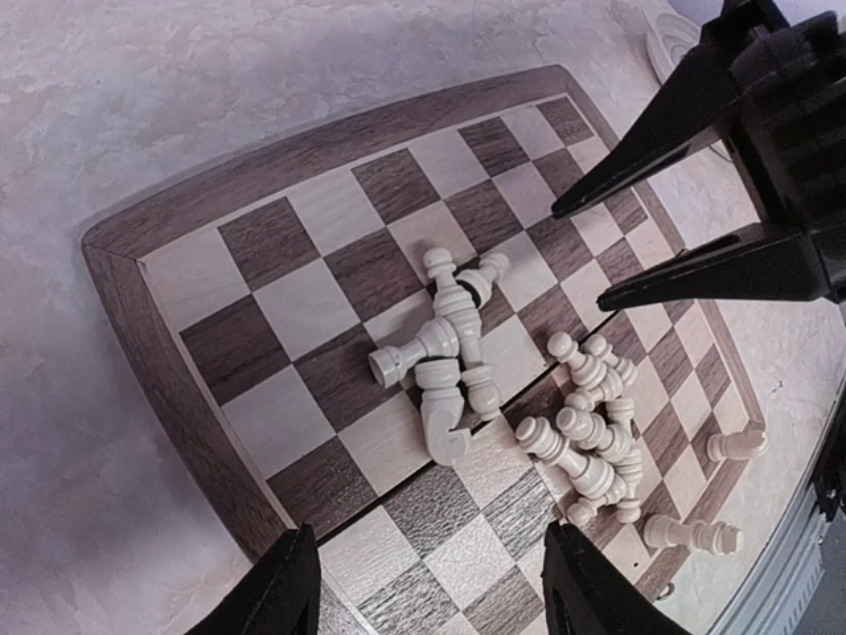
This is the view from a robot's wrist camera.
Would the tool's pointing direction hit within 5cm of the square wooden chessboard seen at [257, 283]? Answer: No
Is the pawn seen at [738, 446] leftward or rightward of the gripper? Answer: From what I can see, right.
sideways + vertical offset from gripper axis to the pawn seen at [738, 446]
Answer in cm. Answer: Move the gripper 17.3cm to the right and 6.9cm down.
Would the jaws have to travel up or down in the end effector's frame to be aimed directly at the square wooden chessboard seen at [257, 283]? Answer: Move the gripper up.
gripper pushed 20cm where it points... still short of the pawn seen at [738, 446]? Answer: No
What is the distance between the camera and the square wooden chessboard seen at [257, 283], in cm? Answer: Around 16.5cm.
